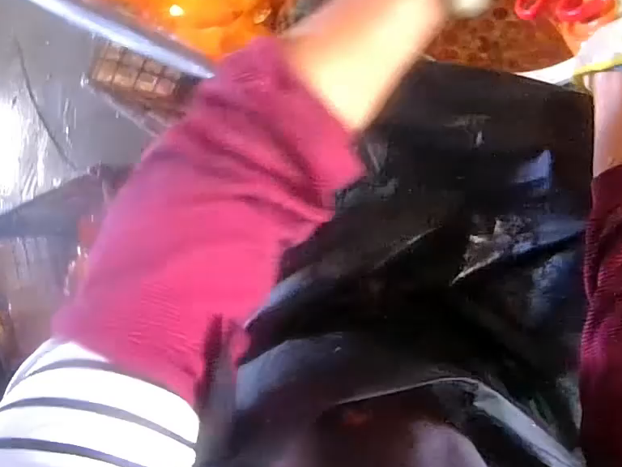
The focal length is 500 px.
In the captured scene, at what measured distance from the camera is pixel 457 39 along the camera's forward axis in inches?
25.50

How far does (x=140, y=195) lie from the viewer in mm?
233

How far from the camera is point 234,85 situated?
0.237 metres

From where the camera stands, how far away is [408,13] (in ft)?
0.802

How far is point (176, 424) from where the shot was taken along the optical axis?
0.597ft

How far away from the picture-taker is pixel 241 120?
24.3cm

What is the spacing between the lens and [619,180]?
261 mm

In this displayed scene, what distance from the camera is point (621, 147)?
27.6 cm
